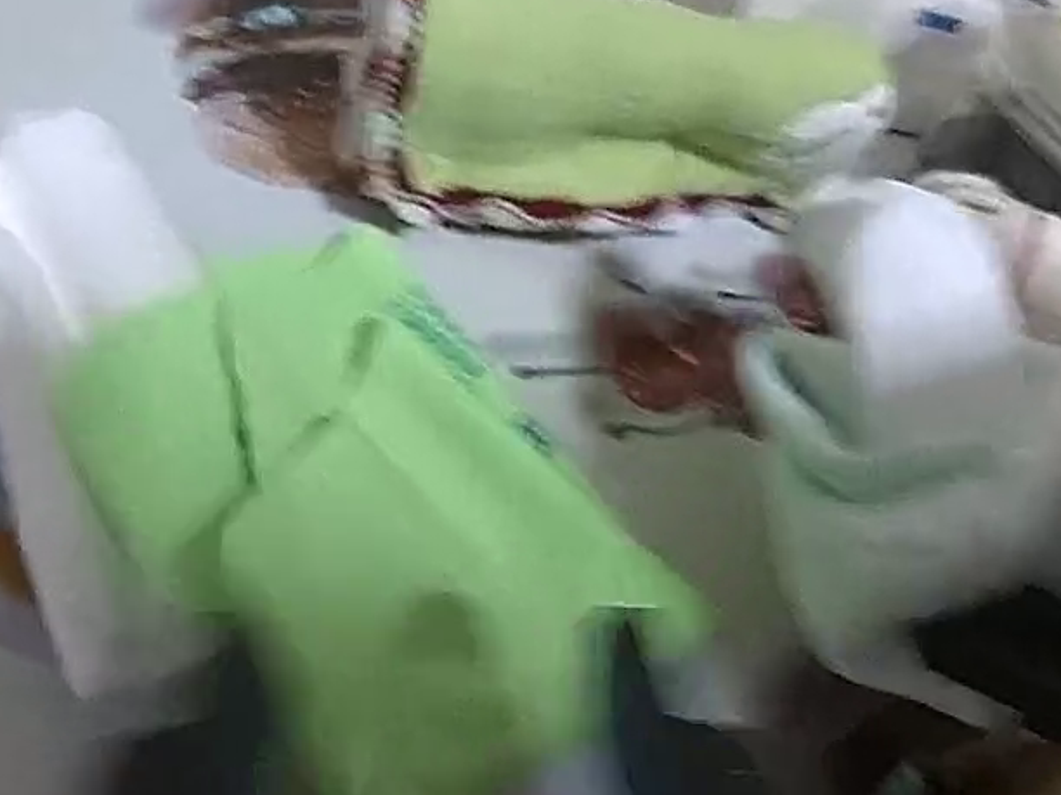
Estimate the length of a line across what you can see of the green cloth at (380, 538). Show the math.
Real span ≈ 8.3 cm
Edges: (195, 291), (550, 763)
Span in the image = sqrt((550 - 195)^2 + (763 - 291)^2) = 591 px
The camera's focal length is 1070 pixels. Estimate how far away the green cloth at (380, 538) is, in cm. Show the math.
Depth = focal length * real span / span in the image = 1070 * 8.3 / 591 = 15.0 cm
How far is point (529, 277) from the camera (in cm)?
21.3
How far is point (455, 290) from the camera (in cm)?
20.6
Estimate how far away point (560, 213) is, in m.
0.205
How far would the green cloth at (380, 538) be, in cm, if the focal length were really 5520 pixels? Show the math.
Depth = focal length * real span / span in the image = 5520 * 8.3 / 591 = 77.5 cm
